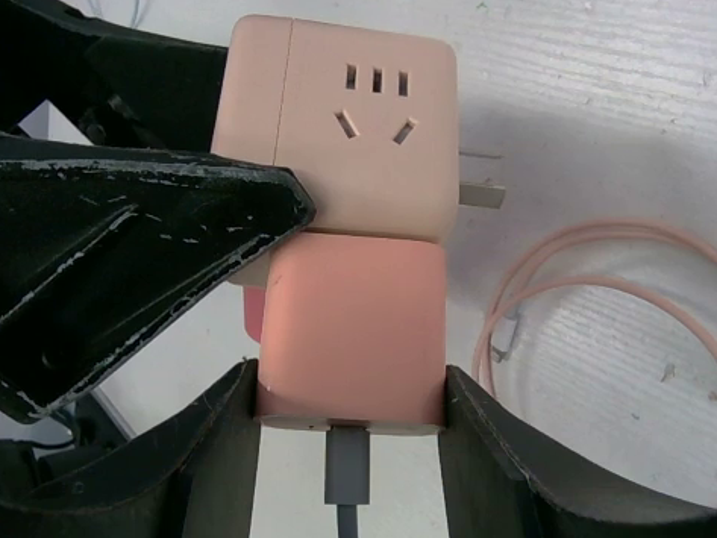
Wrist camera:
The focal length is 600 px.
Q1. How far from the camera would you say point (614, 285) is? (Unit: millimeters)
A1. 214 millimeters.

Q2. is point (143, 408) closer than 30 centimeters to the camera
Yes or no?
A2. No

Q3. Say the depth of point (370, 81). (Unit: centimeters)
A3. The camera is 14.4 centimeters from point (370, 81).

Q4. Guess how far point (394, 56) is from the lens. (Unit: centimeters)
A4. About 14.7 centimeters.

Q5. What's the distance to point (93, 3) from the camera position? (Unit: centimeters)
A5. It's roughly 52.5 centimeters from the lens.

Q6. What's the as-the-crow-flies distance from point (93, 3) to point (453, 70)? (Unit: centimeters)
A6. Around 48.9 centimeters.

